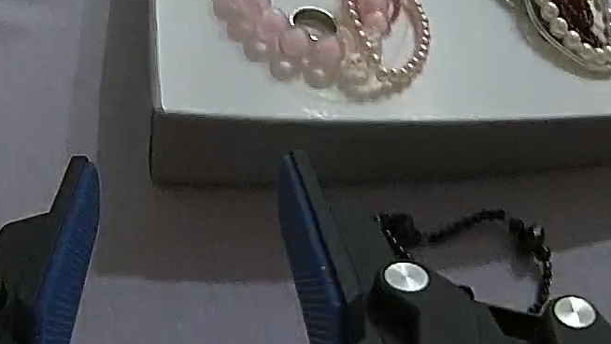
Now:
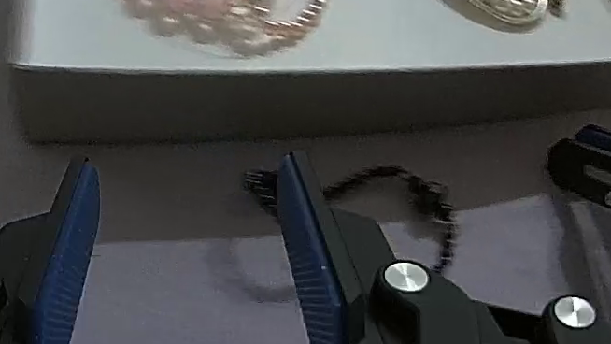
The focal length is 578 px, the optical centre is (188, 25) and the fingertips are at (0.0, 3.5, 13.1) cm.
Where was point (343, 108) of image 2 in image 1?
[456, 156]
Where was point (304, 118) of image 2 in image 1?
[420, 164]
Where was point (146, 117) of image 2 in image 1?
[277, 163]
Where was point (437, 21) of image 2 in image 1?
[528, 68]
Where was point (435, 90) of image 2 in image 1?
[538, 139]
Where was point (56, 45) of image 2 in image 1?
[180, 87]
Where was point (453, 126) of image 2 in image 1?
[548, 172]
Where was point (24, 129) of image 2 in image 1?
[152, 172]
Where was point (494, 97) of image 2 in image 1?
[587, 145]
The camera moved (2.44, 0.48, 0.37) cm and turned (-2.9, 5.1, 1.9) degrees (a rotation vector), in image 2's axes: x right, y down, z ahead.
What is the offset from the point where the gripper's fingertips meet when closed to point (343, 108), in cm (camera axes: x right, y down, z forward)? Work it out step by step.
Match in image 1: (456, 156)
Lens distortion: too large to triangulate
Depth by eye ~ 17.4 cm
Right of the camera ~ 4.8 cm
Down from the camera ~ 2.6 cm
From the fingertips = (right, down, depth) - fingertips = (4.8, 2.6, 17.4) - (0.0, 3.5, 13.1) = (4.8, -0.9, 4.3) cm
Between the fingers? no
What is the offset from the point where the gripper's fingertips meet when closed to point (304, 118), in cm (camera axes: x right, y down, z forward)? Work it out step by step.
Match in image 1: (420, 164)
Lens distortion: too large to triangulate
Depth by eye ~ 17.4 cm
Right of the camera = (x - centre x) * depth / focal length = (304 - 188) * 17.4 / 578 = 3.5 cm
Down from the camera = (y - centre y) * depth / focal length = (118 - 25) * 17.4 / 578 = 2.8 cm
From the fingertips = (right, down, depth) - fingertips = (3.5, 2.8, 17.4) - (0.0, 3.5, 13.1) = (3.5, -0.7, 4.3) cm
Between the fingers? no
